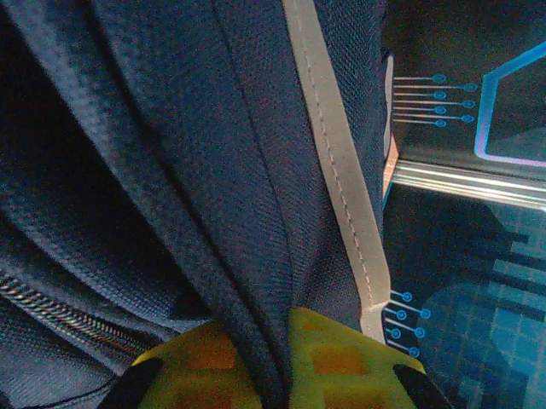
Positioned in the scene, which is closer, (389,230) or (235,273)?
(235,273)

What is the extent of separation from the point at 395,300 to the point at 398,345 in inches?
3.31

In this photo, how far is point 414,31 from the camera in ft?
1.309

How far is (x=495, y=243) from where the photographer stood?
0.622 metres

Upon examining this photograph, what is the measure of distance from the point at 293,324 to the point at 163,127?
2.10 inches

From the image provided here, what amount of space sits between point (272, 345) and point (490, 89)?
1.672 ft

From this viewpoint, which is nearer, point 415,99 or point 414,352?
point 415,99

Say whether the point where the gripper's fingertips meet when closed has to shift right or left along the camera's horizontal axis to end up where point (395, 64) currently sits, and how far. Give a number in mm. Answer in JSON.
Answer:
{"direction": "right", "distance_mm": 170}

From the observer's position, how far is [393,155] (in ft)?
2.224

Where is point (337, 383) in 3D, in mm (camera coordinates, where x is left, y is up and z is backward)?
(-11, -31, -57)

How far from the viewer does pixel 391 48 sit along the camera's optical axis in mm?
433

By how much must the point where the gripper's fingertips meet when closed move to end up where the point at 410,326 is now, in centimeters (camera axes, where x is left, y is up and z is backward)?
(-26.3, -20.1, -53.9)

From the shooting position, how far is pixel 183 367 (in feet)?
0.200

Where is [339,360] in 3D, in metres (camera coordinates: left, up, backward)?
(-0.014, -0.033, -0.070)

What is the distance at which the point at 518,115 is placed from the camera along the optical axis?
1.529 ft

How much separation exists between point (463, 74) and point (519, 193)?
320 mm

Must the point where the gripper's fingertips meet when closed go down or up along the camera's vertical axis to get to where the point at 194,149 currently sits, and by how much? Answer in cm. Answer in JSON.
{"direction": "up", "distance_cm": 4.3}

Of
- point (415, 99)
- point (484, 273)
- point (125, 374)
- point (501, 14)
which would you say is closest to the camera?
point (125, 374)

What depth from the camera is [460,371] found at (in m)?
0.574

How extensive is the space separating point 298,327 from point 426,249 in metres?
0.673

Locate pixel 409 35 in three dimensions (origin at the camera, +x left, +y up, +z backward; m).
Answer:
(-0.169, 0.209, -0.406)

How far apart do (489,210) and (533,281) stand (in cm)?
14.5

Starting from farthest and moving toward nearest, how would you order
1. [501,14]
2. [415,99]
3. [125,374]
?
1. [415,99]
2. [501,14]
3. [125,374]

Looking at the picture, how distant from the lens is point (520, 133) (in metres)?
0.499

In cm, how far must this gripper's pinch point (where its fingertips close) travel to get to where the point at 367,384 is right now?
3.9

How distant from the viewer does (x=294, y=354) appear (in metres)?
0.065
